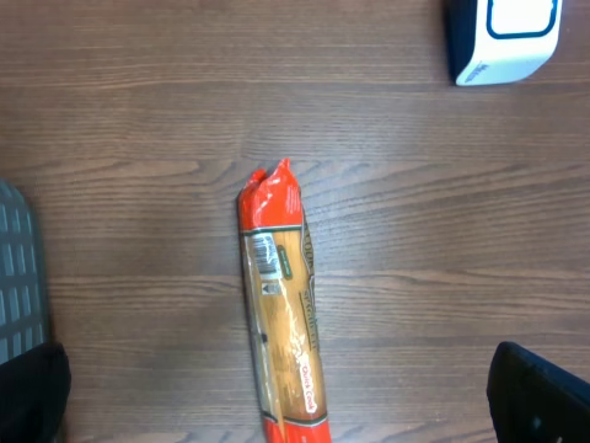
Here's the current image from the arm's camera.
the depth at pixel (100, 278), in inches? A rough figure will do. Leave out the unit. 16
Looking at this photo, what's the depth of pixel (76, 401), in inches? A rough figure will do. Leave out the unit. 15
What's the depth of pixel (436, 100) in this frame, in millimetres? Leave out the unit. 465
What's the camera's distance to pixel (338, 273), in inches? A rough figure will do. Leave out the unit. 17
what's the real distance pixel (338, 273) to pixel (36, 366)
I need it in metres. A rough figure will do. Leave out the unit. 0.37
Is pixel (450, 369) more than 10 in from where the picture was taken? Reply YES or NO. YES
